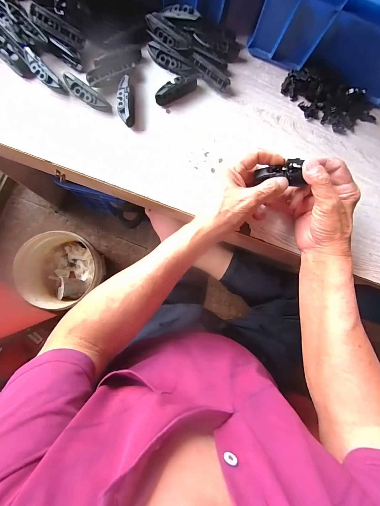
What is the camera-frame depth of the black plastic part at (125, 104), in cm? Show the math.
Edge pixels: (126, 74), (128, 127)
Actual size across the view ≈ 7.6 cm
Size in the image = √((128 − 126)² + (127 − 74)²) = 53 px
Focal length ≈ 250 px
Distance = focal length × actual size / size in the image = 250 × 7.6 / 53 = 35.8 cm
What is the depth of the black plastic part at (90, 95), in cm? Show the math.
Edge pixels: (62, 76), (112, 112)
Actual size across the view ≈ 8.6 cm
Size in the image = √((112 − 62)² + (112 − 76)²) = 62 px
Distance = focal length × actual size / size in the image = 250 × 8.6 / 62 = 34.7 cm
